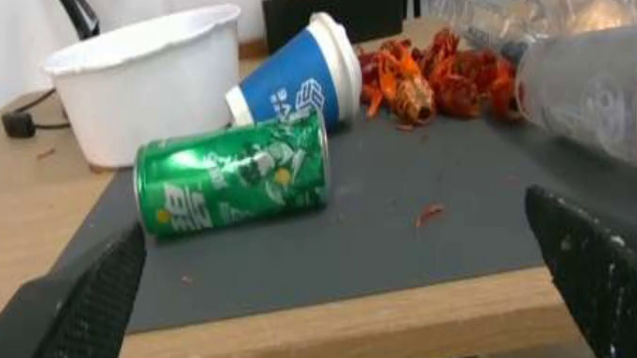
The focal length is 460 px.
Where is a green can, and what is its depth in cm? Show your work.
Pixel: (226, 177)
Opposite edges: (136, 194), (328, 156)
Size in the image = √((328 − 136)² + (194 − 156)²) = 196 px
True size ≈ 14.1 cm
Depth = focal length × true size ÷ size in the image = 460 × 14.1 ÷ 196 = 33.1 cm
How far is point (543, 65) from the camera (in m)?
0.36
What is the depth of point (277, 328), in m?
0.26
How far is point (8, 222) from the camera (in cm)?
43.9
